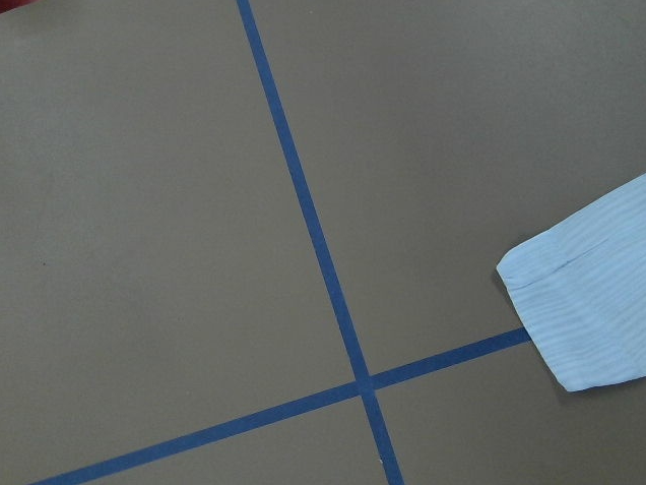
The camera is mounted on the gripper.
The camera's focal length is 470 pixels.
**Question:** What's the range from the camera to the point at (247, 399)?
**Answer:** 0.330 m

**Question:** What's the distance from my viewpoint to the point at (267, 469)?
**Answer:** 0.319 m

**Question:** Is the point at (236, 250) at less than 0.7 m from the camera?
**Answer:** yes

**Question:** The point at (347, 312) — depth?
**Answer:** 0.336 m

**Question:** Between the point at (236, 250) and the point at (347, 312), how far is it?
**Answer:** 0.095 m

**Question:** Given the point at (304, 97) and the point at (460, 346), return the one farther from the camera.
**Answer:** the point at (304, 97)

**Question:** Camera-to-point at (444, 127) range?
**Answer:** 0.358 m

